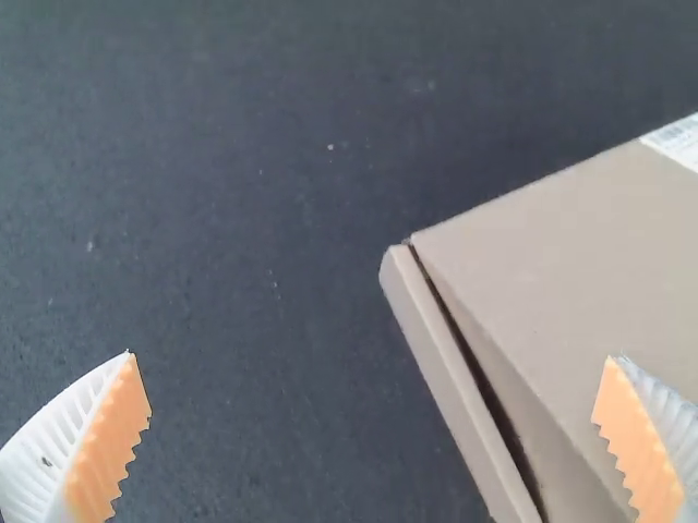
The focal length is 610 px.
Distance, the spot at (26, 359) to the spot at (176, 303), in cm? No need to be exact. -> About 9 centimeters.
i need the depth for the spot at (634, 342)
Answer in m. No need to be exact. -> About 0.17 meters.
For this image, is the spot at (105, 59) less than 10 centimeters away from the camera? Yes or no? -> No.
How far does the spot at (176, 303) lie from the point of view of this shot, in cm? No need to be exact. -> About 27 centimeters.
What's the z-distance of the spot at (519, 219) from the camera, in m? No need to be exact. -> About 0.19 meters.
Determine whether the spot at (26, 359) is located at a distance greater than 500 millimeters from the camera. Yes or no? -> No.
